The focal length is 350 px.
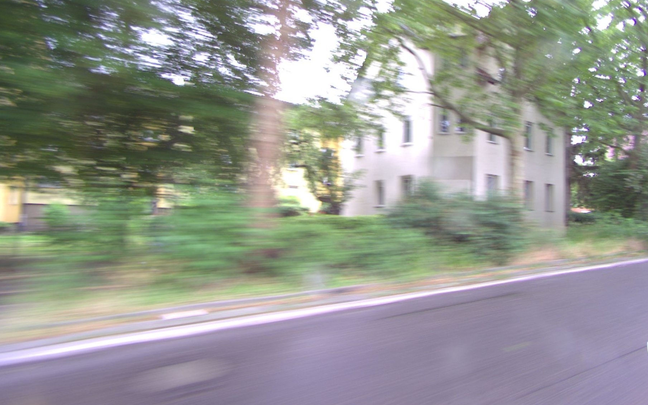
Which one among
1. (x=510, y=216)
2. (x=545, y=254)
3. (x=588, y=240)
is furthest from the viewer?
(x=588, y=240)

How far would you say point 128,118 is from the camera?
32.6ft

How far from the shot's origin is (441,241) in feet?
27.0

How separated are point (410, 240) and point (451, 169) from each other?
11.0 metres

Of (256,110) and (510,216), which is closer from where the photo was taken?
(256,110)

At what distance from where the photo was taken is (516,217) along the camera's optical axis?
27.3 ft

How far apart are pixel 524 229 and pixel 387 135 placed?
38.5ft

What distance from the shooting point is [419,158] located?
1807 cm

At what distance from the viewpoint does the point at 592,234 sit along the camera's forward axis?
11.8m

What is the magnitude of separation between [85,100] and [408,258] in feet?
26.6

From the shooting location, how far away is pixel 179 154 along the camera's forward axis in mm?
9728

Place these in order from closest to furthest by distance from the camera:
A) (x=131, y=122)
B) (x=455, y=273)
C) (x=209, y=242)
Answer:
(x=209, y=242), (x=455, y=273), (x=131, y=122)

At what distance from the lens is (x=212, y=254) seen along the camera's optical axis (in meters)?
5.06

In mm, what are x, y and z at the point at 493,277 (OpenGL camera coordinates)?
(3333, -1416, -6920)

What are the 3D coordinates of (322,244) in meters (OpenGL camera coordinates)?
(-0.02, -0.70, -6.13)

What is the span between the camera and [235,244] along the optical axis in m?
5.18

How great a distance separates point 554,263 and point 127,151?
447 inches

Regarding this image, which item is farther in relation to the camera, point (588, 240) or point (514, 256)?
point (588, 240)

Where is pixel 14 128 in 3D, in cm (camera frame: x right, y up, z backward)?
(-674, 154, -765)

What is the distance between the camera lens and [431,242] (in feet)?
27.5

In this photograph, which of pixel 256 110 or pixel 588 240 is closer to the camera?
pixel 256 110

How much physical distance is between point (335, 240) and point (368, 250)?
0.64 meters

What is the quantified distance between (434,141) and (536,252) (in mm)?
8648
